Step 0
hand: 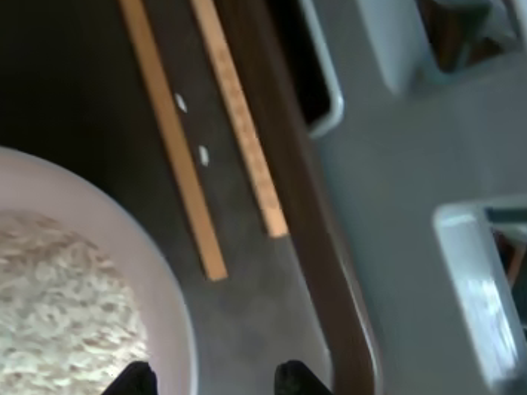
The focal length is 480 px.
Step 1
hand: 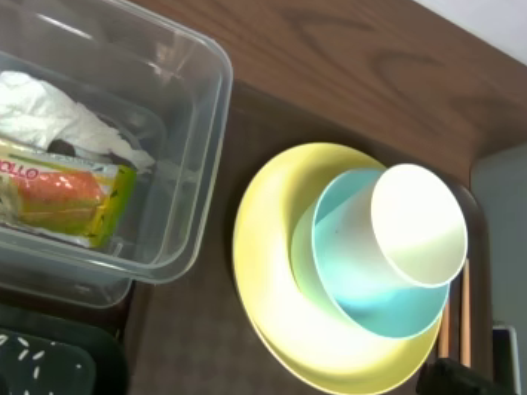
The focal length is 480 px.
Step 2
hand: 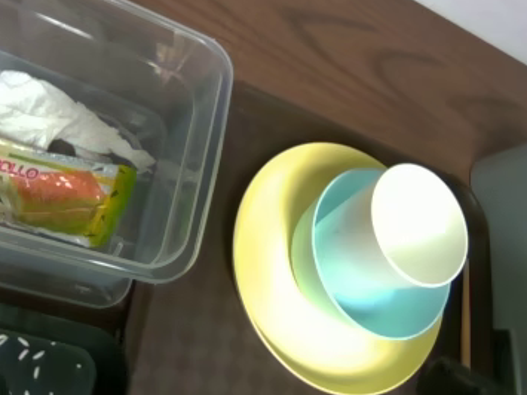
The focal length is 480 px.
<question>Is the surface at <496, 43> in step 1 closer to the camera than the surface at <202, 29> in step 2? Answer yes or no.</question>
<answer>no</answer>
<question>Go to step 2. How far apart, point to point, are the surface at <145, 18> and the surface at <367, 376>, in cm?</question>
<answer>27.5 centimeters</answer>
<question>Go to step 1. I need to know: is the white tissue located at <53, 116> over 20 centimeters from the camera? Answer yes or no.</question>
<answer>yes</answer>
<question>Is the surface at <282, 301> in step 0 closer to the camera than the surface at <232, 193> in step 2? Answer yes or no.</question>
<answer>yes</answer>
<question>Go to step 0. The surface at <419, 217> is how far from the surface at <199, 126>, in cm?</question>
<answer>8.2 centimeters</answer>
